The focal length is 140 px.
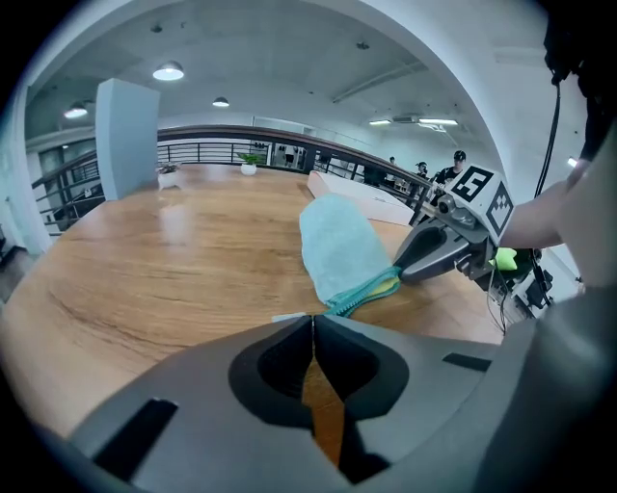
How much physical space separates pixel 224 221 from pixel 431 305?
36.0 cm

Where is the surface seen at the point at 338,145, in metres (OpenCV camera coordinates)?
(0.196, -0.668, 0.855)

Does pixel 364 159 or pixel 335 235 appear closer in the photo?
pixel 335 235

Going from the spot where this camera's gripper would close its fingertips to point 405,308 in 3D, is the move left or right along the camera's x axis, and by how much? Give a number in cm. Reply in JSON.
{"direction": "right", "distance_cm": 11.6}

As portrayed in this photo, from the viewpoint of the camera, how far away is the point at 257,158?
20.31 inches

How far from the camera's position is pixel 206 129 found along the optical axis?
0.599 metres

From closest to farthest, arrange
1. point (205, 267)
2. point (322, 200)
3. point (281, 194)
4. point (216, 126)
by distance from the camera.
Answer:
1. point (205, 267)
2. point (322, 200)
3. point (281, 194)
4. point (216, 126)

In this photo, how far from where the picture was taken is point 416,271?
164 mm

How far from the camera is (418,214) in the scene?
140.6 centimetres

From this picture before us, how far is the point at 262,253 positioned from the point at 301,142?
88.2cm

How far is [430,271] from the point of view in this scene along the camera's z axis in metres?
0.157

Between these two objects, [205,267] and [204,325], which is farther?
[205,267]

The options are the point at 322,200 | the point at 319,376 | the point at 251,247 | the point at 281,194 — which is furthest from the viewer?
the point at 281,194

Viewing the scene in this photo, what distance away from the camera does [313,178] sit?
0.467 m

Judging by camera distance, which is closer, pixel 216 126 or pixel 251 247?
pixel 251 247

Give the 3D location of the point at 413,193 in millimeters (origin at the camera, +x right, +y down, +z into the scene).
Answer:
(1166, -591, 1389)

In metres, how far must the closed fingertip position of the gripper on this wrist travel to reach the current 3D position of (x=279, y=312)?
0.042

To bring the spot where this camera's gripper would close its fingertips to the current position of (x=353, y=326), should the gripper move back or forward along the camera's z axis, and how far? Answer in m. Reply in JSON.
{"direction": "back", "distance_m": 0.027}

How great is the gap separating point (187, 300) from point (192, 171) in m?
0.652

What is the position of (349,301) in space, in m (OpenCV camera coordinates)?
(0.041, 0.059, 0.143)

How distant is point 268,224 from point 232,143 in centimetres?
670.3

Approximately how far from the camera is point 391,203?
395 mm

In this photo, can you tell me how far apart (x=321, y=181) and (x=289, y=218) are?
18.3 centimetres

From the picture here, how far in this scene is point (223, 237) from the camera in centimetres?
19.8

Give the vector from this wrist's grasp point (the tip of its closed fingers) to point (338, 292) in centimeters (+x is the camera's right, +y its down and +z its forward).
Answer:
(2.5, -0.1, 4.6)

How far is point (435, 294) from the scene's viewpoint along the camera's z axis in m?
0.193

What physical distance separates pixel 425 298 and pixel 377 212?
0.282 m
